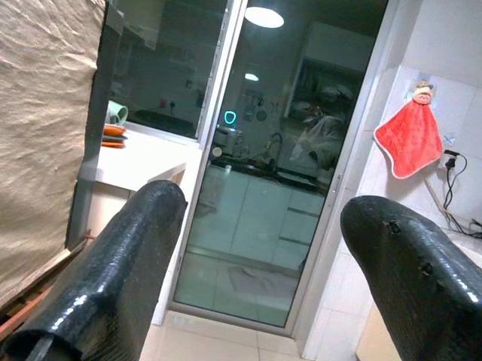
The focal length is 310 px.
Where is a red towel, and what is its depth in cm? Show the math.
Location: (410, 138)
Edge pixels: (399, 109), (432, 163)
Size in pixels = sqrt((432 - 399)**2 + (163 - 109)**2) = 63 px
Real size ~ 21.2 cm
Depth = focal length * real size / size in pixels = 310 * 21.2 / 63 = 104.3 cm
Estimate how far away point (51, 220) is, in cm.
44.6
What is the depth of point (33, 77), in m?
0.349
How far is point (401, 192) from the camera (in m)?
1.123
